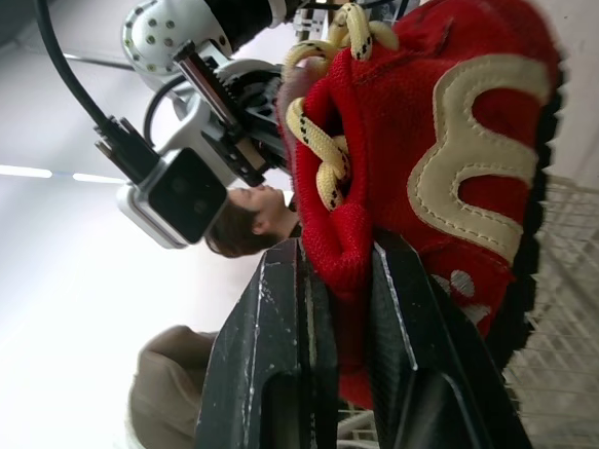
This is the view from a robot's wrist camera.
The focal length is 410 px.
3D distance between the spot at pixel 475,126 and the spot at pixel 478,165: 12 mm.
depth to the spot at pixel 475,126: 101 mm.
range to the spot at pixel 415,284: 66 mm.
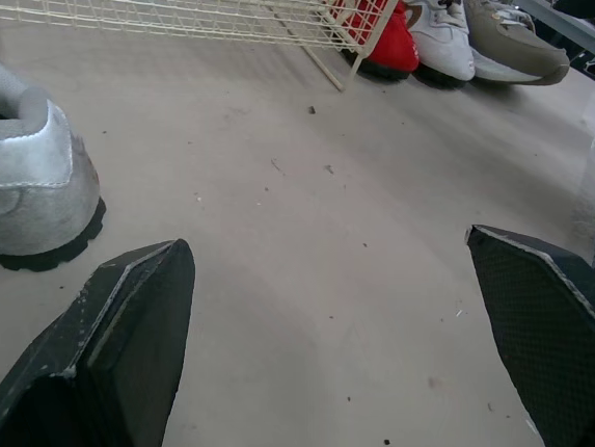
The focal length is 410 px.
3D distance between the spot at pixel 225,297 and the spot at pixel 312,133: 147 mm.
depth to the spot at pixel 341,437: 146 mm.
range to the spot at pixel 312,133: 277 mm.
